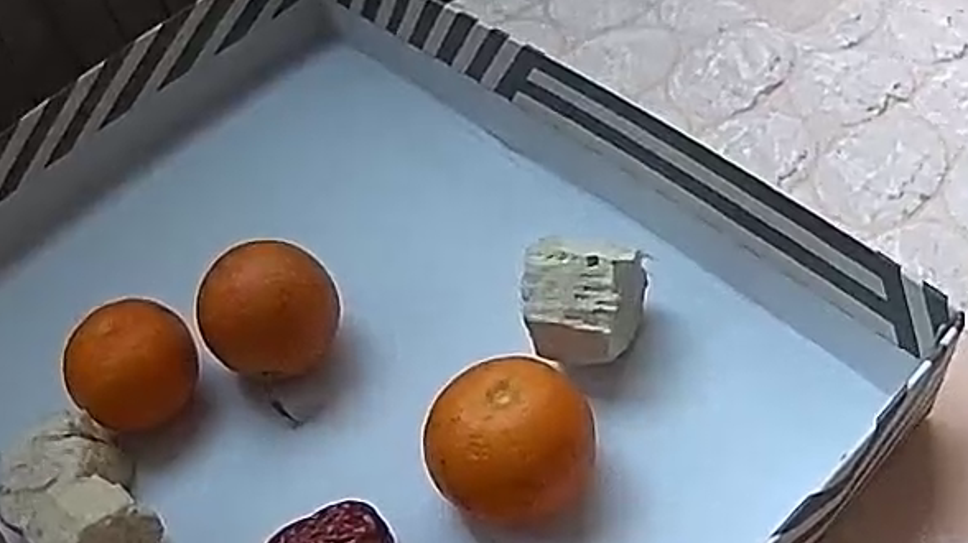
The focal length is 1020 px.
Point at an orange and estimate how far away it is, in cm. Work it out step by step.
Pixel: (511, 435)
Opposite edges: (423, 440), (595, 440)
Apparent size = 595 - 423 = 172 px
True size ≈ 3.3 cm
Distance from the camera = focal length * true size / apparent size = 1020 * 3.3 / 172 = 19.6 cm
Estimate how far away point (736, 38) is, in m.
0.288
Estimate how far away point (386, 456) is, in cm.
22.5
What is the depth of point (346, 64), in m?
0.308
